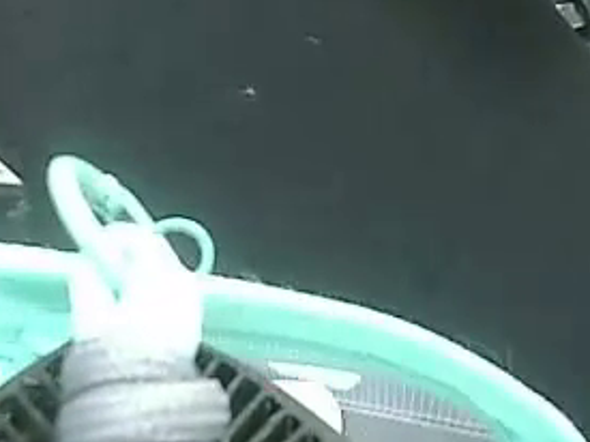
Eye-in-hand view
Need the farther of the spot at (x=84, y=41) and the spot at (x=507, y=185) from the camera.
The spot at (x=507, y=185).
Kindly provide the distance between the spot at (x=350, y=245) and the spot at (x=361, y=119).
Approx. 58 millimeters.
Depth reading at the spot at (x=361, y=119)?
Approx. 416 millimeters.
Please determine how far apart the spot at (x=84, y=41) and the spot at (x=391, y=140) are.
Approx. 135 millimeters.
